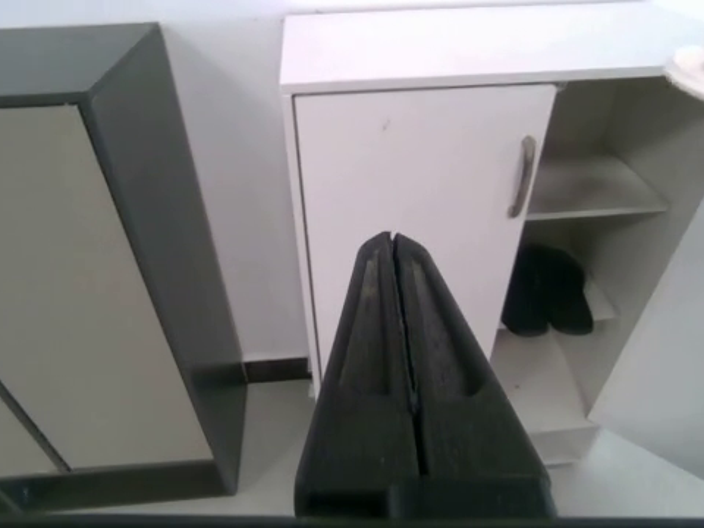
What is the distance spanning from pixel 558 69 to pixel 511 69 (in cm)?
3.8

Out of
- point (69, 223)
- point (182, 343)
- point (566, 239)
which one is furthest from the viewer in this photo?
point (566, 239)

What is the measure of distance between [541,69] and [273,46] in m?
0.350

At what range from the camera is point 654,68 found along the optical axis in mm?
396

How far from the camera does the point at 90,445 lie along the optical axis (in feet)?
2.201

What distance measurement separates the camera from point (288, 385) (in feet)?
3.191

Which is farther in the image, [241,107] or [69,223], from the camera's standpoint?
[241,107]

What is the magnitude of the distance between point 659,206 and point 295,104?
0.456 metres

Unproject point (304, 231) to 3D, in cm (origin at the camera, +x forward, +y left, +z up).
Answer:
(47.1, 4.7, 3.2)

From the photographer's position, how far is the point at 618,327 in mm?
674

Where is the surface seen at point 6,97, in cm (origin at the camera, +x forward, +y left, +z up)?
(37.1, 26.9, 13.0)

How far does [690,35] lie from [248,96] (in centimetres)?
49.9

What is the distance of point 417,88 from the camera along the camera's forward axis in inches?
15.27

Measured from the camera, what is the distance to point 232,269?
808mm

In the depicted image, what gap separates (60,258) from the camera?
47.1cm

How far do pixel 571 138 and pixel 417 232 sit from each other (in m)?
0.375

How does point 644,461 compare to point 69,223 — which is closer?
point 69,223

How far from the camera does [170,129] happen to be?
591mm

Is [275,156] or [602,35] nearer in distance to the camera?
[602,35]

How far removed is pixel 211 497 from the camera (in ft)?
2.621

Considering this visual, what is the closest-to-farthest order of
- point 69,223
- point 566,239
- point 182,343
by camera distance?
point 69,223
point 182,343
point 566,239

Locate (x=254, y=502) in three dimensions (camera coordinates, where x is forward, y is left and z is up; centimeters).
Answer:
(79.6, 16.4, -40.1)

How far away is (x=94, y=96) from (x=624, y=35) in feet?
1.613
